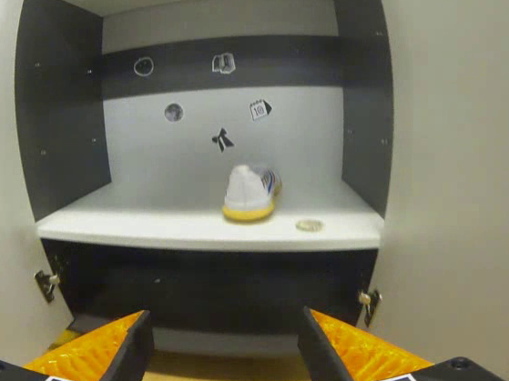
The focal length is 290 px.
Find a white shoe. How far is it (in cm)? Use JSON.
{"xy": [254, 183], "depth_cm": 33.7}
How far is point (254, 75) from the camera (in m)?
0.493
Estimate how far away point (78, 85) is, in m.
0.447
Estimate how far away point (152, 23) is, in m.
0.476
